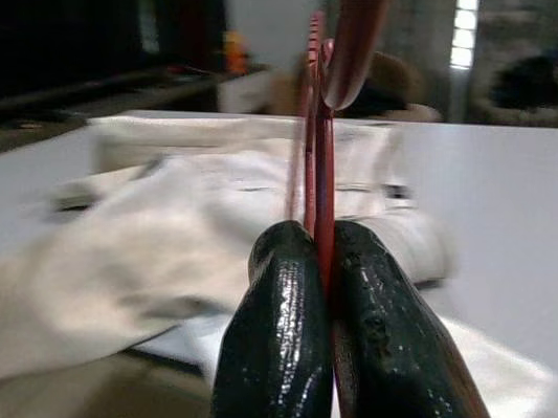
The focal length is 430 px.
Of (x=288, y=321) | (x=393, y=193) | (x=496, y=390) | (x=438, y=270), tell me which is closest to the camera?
(x=288, y=321)

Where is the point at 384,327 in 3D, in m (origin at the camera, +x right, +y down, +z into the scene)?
(0.016, 0.017, 0.062)

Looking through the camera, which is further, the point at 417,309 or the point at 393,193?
the point at 393,193

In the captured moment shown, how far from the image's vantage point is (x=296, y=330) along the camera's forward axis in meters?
0.061

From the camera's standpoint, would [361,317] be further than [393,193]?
No

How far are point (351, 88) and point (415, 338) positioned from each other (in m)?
0.044

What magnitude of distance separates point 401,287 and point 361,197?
0.354m

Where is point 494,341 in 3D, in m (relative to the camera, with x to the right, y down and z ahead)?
(0.137, 0.084, 0.269)

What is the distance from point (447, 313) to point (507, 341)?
0.129 ft

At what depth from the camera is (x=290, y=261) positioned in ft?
0.235

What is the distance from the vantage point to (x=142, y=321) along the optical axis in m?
0.286

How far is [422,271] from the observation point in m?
0.327

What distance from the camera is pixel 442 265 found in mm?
331

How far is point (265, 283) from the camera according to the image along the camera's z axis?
6.9 centimetres

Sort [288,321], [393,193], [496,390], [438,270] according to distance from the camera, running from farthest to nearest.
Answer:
1. [393,193]
2. [438,270]
3. [496,390]
4. [288,321]

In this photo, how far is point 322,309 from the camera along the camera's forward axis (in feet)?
0.217

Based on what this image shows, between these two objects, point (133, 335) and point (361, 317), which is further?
point (133, 335)

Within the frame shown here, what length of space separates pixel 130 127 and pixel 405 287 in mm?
515

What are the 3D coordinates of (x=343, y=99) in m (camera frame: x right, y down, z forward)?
(0.012, -0.021, 0.078)

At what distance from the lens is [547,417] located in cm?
23.2

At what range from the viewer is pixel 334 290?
76 millimetres

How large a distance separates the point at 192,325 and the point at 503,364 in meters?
0.199
